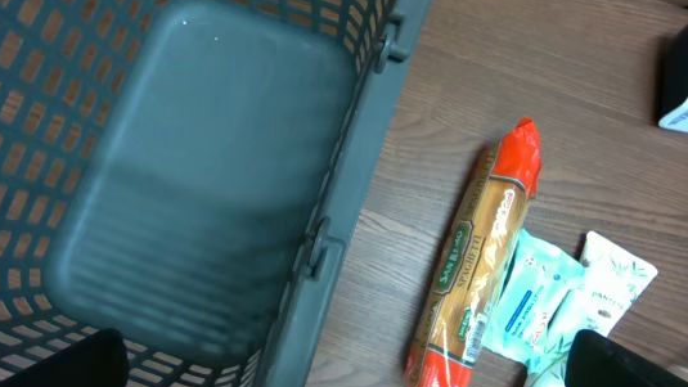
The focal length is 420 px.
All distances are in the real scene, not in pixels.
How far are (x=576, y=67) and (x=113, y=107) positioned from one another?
52.7 cm

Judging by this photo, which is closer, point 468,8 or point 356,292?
point 356,292

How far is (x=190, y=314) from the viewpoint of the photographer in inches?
15.99

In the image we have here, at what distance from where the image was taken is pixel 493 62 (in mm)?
503

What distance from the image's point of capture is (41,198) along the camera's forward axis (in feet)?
1.213

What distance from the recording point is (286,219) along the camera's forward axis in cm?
42.8

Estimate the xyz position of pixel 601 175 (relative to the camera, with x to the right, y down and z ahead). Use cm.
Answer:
(29.7, -2.1, 48.2)

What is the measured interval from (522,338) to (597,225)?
0.164 metres

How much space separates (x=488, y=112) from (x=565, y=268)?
19.2 cm

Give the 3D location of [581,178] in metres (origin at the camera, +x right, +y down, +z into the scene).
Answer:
(0.273, -0.017, 0.481)

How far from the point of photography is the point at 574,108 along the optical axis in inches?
19.55

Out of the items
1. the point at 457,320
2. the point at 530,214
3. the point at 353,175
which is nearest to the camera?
the point at 353,175

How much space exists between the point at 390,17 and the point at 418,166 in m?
0.290

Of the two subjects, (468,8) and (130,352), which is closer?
(130,352)

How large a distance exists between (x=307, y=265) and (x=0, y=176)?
11.70 inches

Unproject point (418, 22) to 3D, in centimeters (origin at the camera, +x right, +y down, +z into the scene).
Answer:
(3.4, -7.9, 19.5)

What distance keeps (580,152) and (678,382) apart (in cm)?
47.9

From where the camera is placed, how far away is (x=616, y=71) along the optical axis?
0.508m

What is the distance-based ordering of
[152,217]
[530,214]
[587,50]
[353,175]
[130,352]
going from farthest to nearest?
[587,50], [530,214], [152,217], [353,175], [130,352]

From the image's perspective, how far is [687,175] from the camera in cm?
48.7

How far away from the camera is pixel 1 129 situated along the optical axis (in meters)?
0.314

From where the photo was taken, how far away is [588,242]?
45.3 cm

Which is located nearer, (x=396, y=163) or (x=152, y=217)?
(x=152, y=217)
